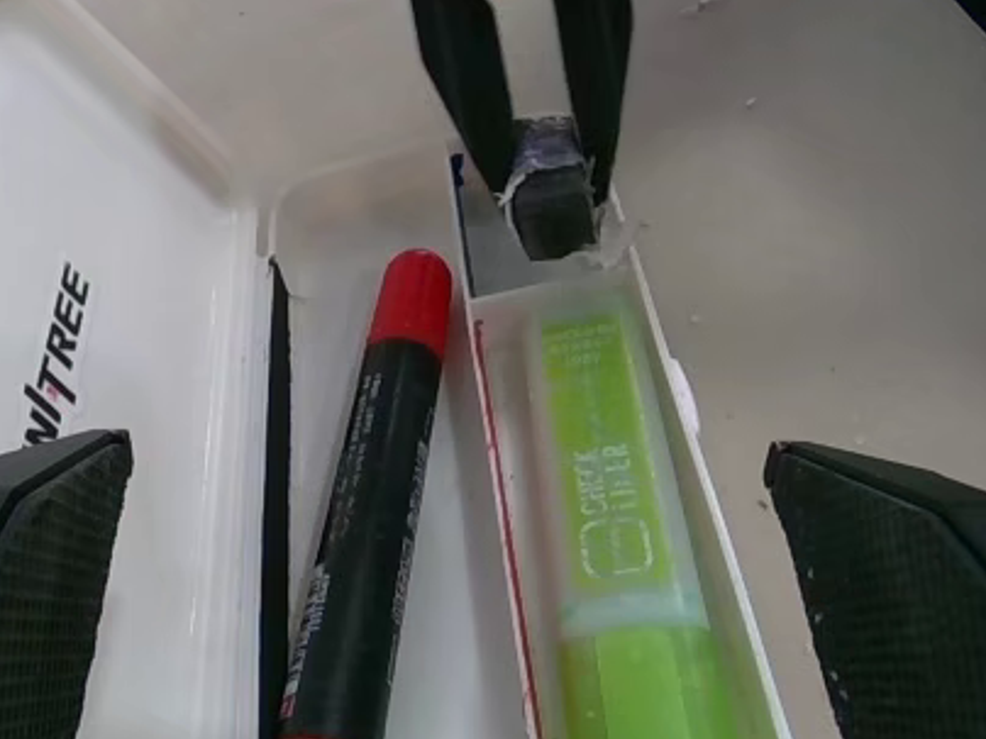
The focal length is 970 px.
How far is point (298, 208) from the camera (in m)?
0.27
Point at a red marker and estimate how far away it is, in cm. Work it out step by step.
Location: (345, 645)
Endpoints: (329, 517), (413, 530)
Size in the image = sqrt((413 - 329)^2 + (530 - 517)^2) = 85 px
True size ≈ 1.7 cm
Depth = focal length * true size / size in the image = 970 * 1.7 / 85 = 19.4 cm
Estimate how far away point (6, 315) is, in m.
0.17
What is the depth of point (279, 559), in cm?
20.6
